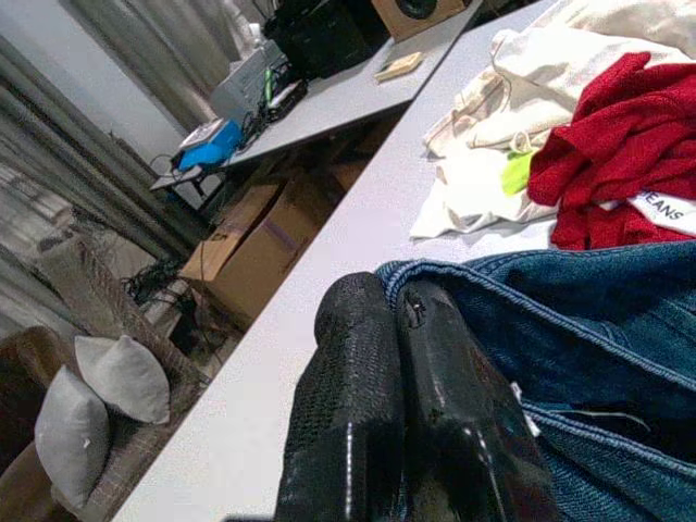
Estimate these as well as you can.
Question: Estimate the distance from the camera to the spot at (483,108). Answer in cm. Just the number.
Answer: 53.0

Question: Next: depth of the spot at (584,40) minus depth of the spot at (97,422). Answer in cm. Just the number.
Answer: -61.6

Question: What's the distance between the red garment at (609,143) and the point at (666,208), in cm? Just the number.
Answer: 5.9

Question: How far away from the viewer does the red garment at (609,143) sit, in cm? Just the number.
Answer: 30.8

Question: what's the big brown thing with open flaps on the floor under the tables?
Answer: It's a cardboard box.

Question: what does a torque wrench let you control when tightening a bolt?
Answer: The tightening torque

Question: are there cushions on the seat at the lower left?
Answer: Yes, there are two pale cushions on it.

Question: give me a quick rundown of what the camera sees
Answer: A black two-fingered gripper is at a white table, with blue denim fabric at its fingertips. Cream and red fabric is piled further along the table. In the background there are a cardboard box, a second table with electronics and cables, grey curtains and a brown seat with pale cushions.

